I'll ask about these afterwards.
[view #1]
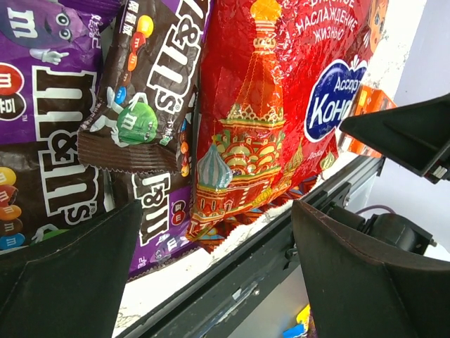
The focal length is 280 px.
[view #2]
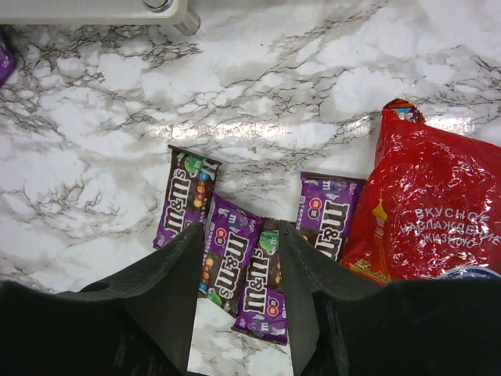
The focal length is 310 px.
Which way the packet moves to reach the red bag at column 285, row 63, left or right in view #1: right.
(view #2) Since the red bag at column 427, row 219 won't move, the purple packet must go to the right in the image to meet it.
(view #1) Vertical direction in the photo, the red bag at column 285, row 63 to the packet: down.
